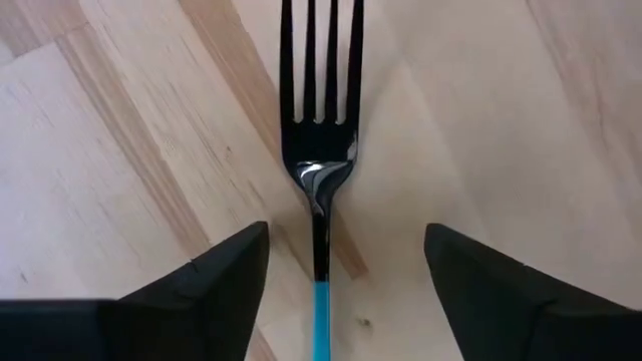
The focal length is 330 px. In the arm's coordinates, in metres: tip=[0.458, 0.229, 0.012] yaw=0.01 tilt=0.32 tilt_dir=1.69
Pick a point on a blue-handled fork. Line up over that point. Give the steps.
Blue-handled fork: pixel (320, 191)
Going straight down, the gripper lands at: (352, 237)
Error right in the picture: about -0.011 m
Error up in the picture: about 0.017 m
Picture right, in the arm's axes = (cos(yaw), sin(yaw)) = (cos(0.01), sin(0.01)) = (1.000, 0.010)
Picture up, in the arm's axes = (-sin(yaw), cos(yaw)) = (-0.010, 1.000)
Move = error right * picture right + error up * picture up = -0.011 * (1.000, 0.010) + 0.017 * (-0.010, 1.000) = (-0.011, 0.017) m
Goal = tip + move = (0.458, 0.229) + (-0.011, 0.017) = (0.447, 0.246) m
Distance to move = sqrt((-0.011)^2 + 0.017^2) = 0.02025 m
Lined up already (within 0.02 m)? 0.02025 >= 0.02, so no
